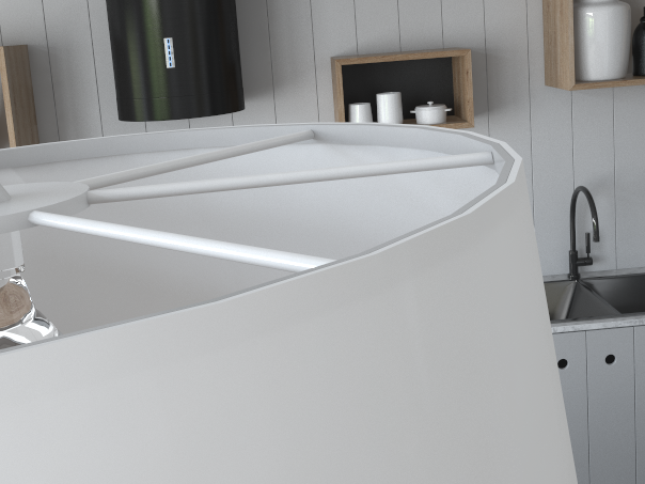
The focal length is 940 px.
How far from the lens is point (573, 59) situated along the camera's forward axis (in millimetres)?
3058

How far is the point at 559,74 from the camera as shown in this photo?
3.18m

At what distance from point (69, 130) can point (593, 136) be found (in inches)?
73.8

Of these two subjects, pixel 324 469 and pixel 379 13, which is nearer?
pixel 324 469

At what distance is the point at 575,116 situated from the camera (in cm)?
339

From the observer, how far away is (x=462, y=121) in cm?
316

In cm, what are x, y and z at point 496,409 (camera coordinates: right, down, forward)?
(5, 4, 25)

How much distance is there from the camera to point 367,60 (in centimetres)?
306

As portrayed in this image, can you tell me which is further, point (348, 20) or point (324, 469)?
point (348, 20)

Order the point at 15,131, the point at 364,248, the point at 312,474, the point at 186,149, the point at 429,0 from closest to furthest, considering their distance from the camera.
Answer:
the point at 312,474, the point at 364,248, the point at 186,149, the point at 15,131, the point at 429,0

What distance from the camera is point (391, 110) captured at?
10.2 feet

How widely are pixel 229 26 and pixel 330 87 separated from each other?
0.51m

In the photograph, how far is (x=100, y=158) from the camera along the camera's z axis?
0.54 meters

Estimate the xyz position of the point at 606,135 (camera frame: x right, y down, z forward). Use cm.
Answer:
(103, -39, 341)

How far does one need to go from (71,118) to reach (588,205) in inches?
74.6

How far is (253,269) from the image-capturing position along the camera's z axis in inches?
21.6

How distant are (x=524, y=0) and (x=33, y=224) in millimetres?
3187

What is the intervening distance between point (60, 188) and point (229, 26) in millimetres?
2681

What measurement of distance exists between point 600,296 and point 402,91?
1032 mm

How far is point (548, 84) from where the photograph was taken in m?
3.31

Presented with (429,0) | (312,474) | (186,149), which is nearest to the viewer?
(312,474)

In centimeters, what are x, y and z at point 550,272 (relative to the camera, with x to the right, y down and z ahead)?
(85, 11, 352)

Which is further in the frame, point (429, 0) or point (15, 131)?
point (429, 0)
